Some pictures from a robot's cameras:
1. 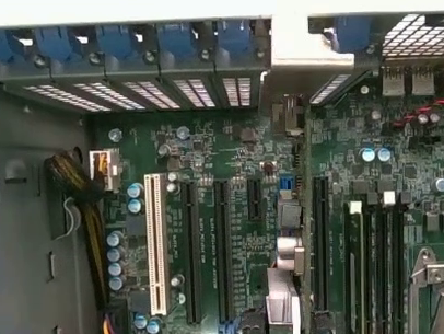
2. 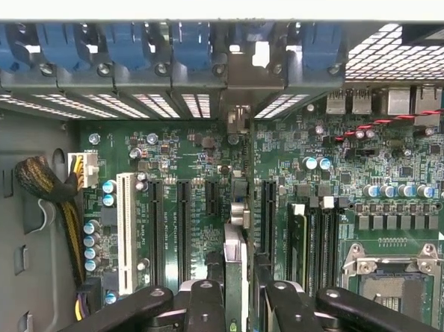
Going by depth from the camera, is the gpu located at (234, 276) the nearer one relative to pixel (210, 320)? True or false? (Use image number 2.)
false
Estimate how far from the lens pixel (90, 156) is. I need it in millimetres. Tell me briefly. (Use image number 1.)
Roughly 252 mm from the viewpoint.
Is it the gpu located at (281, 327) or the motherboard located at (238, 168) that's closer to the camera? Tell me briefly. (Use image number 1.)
The gpu, it seems.
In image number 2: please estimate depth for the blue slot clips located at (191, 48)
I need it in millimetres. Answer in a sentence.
It's 91 mm away.
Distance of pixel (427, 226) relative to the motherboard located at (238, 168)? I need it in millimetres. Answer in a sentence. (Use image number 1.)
They're about 124 mm apart.
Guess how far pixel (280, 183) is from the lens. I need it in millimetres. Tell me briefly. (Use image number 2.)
Approximately 216 mm.
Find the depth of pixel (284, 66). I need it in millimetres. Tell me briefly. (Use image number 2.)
About 106 mm.
